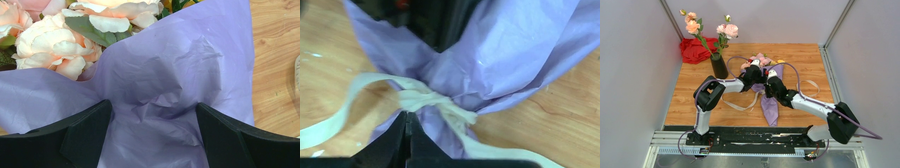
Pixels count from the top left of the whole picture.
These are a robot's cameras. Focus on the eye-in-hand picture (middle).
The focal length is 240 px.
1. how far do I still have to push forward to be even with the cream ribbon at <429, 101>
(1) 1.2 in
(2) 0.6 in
(1) 1.2 in
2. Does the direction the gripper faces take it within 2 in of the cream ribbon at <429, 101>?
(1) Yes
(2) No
(1) Yes
